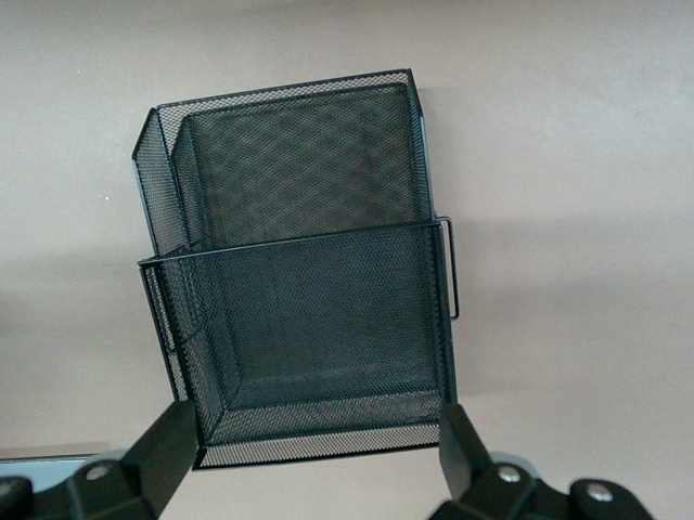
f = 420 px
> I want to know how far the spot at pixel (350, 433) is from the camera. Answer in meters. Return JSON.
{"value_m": 0.386}
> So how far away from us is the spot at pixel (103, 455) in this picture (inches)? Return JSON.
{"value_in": 21.8}
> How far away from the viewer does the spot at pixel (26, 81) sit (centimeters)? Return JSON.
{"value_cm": 45.6}
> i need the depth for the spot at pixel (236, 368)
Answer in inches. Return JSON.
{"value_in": 20.0}
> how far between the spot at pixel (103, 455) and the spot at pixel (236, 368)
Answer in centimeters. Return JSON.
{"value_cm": 23.4}
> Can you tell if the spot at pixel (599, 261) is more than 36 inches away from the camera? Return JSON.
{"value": false}
